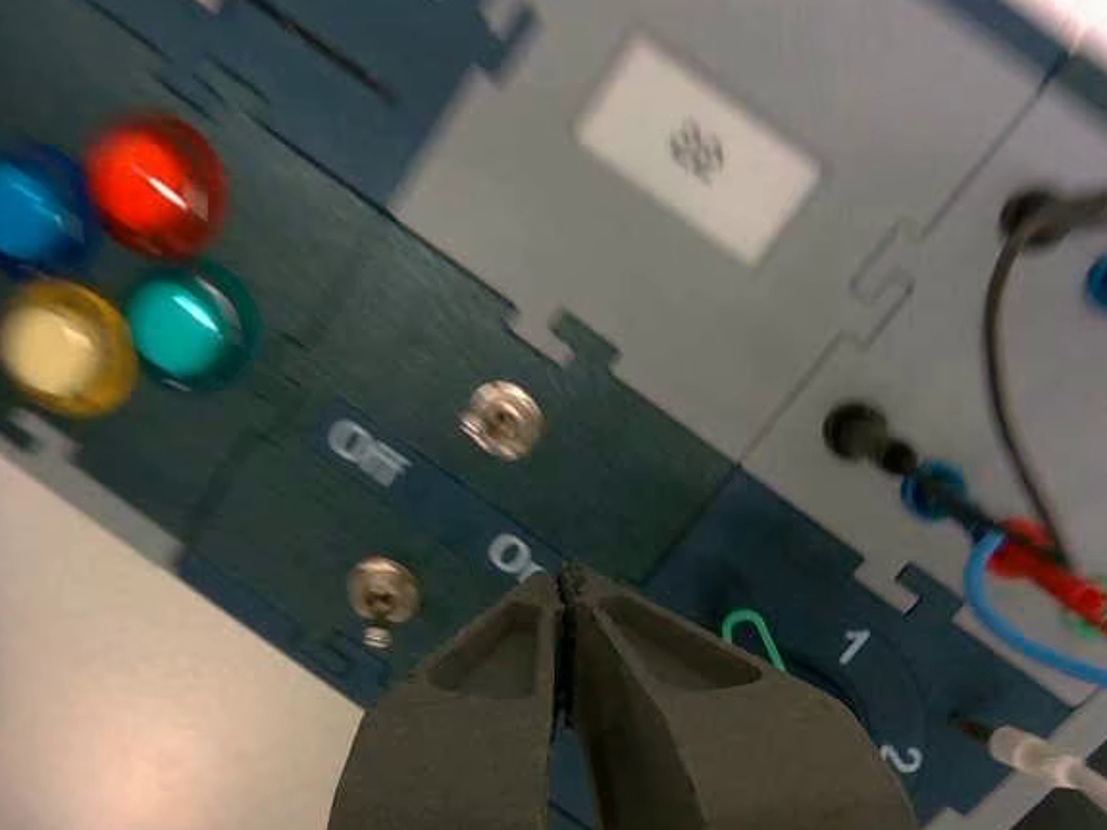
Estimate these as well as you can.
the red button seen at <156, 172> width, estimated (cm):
3
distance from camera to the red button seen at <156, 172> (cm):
18
